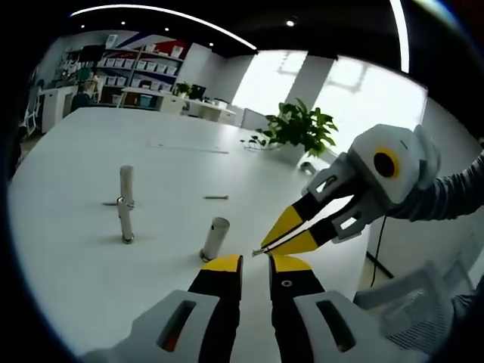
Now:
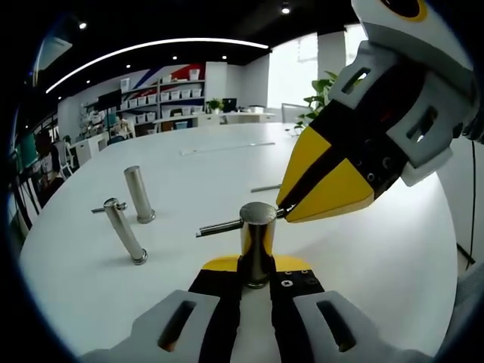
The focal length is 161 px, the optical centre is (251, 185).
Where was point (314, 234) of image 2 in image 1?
[244, 237]
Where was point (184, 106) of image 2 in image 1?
[155, 80]
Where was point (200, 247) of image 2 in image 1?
[172, 234]
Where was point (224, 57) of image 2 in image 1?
[211, 44]
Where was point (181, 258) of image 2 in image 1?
[160, 240]
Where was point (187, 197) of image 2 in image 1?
[158, 193]
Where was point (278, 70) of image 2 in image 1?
[256, 74]
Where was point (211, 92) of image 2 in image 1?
[185, 74]
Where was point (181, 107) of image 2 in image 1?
[151, 80]
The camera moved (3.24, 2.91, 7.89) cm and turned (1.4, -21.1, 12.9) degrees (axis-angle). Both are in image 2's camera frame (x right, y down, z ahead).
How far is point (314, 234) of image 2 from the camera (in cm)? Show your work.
In image 1: (244, 237)
Lens distortion: too large to triangulate
Depth by eye ≈ 15.5 cm
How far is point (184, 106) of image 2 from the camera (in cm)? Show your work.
In image 1: (155, 80)
Lens distortion: too large to triangulate
Depth by eye ≈ 437.7 cm
